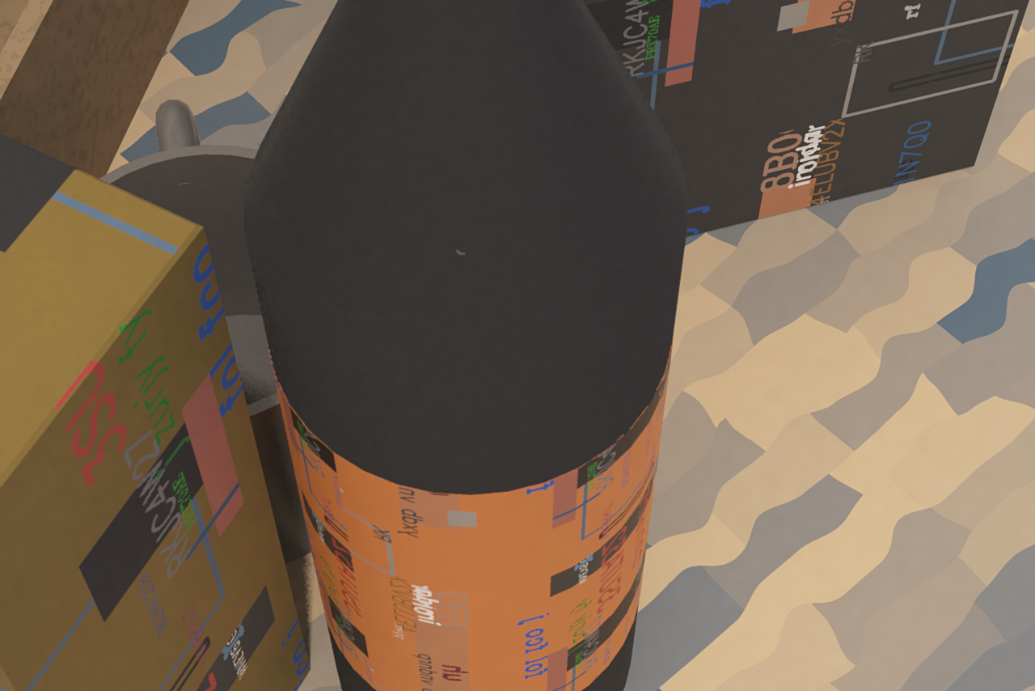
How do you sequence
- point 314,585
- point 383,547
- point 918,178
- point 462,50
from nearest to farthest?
point 462,50 < point 383,547 < point 314,585 < point 918,178

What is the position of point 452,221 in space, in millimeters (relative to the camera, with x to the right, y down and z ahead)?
(-10, -19, 280)

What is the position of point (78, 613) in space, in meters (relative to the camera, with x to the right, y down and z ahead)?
(-0.078, 0.047, 0.328)

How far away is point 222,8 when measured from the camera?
590mm

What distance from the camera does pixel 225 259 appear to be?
0.500 metres

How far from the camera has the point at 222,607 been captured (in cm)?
39.3

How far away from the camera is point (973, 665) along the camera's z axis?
47.0cm

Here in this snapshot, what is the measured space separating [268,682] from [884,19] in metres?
0.230

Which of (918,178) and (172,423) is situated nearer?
(172,423)

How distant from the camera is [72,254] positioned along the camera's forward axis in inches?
12.04

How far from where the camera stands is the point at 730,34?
470mm

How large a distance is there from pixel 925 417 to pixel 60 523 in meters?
0.276

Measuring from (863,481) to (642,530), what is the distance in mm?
128

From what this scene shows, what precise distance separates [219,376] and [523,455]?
0.203 feet

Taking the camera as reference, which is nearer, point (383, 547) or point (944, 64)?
point (383, 547)

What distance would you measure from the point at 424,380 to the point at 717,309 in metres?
0.243

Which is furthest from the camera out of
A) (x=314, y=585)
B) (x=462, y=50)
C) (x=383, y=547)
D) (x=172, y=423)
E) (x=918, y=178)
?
(x=918, y=178)

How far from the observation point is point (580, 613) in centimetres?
38.6

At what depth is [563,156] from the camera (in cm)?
28.0

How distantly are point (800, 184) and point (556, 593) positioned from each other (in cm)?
20.5

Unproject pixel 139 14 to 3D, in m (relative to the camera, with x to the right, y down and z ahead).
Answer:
(-0.113, -0.099, 0.553)

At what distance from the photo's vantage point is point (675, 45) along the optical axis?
18.41 inches

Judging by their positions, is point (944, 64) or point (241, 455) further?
point (944, 64)
